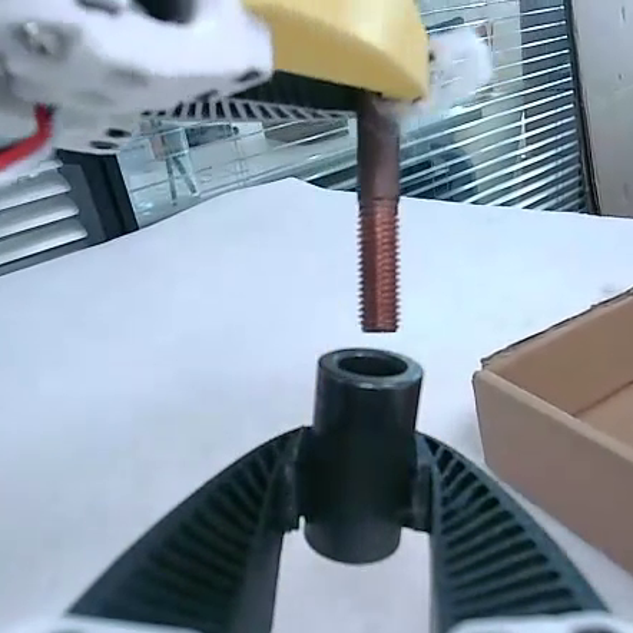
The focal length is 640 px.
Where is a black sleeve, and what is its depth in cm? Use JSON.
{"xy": [364, 451], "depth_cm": 11.2}
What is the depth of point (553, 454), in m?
0.182
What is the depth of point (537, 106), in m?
1.089
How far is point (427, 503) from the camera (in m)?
0.112
